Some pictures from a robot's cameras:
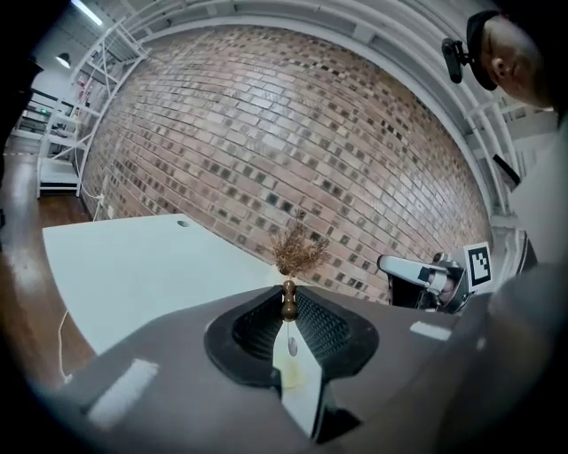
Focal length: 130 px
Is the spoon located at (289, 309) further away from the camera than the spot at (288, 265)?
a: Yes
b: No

b: No

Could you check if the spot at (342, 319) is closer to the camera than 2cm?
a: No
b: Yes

a: No

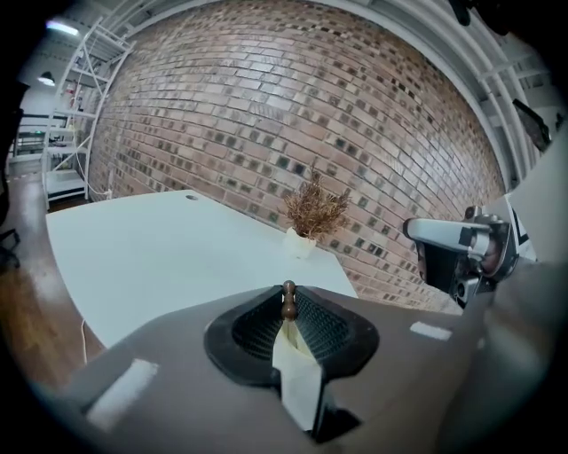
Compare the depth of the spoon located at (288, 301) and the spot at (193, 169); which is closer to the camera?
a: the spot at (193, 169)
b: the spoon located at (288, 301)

b: the spoon located at (288, 301)

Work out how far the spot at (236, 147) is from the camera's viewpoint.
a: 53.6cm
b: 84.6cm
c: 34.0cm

a: 53.6cm

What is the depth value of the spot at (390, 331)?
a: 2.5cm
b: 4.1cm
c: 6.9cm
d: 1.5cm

b: 4.1cm

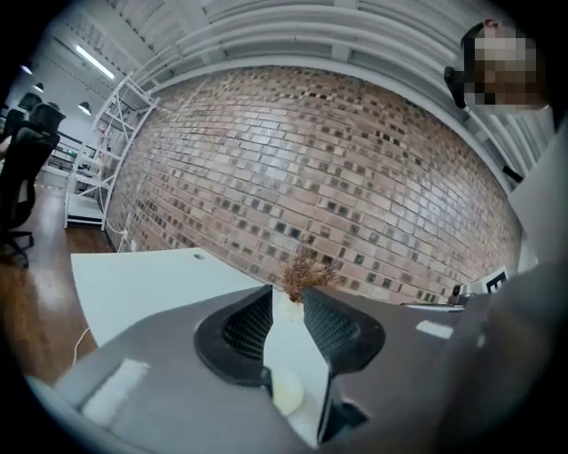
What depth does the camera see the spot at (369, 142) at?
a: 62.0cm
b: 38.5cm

a: 62.0cm

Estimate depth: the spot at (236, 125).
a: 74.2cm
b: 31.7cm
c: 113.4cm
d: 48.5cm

a: 74.2cm

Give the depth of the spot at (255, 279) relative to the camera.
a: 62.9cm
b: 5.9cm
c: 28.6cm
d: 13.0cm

a: 62.9cm

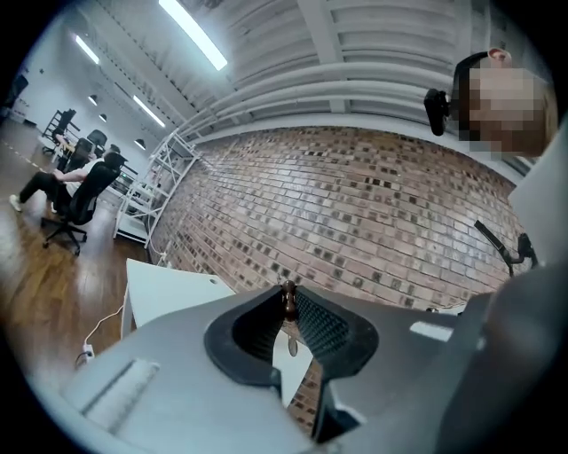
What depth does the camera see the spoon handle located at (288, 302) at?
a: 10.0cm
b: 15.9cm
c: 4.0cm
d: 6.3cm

a: 10.0cm

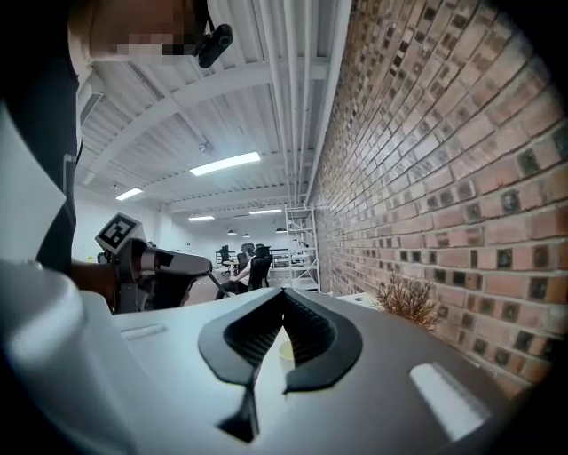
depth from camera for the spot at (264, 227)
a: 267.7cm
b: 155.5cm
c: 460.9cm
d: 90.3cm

c: 460.9cm

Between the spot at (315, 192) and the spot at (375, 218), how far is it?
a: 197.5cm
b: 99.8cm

a: 197.5cm

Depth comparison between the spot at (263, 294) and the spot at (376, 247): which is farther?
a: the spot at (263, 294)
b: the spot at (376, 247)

b: the spot at (376, 247)

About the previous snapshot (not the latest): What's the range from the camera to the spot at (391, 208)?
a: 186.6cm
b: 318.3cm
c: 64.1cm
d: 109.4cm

c: 64.1cm

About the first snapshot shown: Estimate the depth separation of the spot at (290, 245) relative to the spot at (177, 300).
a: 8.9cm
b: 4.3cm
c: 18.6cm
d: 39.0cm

c: 18.6cm

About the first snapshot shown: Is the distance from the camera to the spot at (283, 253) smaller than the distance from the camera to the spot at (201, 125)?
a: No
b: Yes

b: Yes

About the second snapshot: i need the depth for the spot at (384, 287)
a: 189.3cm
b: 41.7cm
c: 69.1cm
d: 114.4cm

c: 69.1cm

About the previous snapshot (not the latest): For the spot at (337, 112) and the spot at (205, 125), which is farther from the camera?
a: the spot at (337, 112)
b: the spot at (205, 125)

b: the spot at (205, 125)

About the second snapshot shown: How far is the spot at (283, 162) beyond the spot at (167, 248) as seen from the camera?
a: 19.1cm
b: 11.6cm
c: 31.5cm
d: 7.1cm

c: 31.5cm

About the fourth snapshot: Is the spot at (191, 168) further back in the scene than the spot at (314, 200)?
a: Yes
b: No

a: Yes

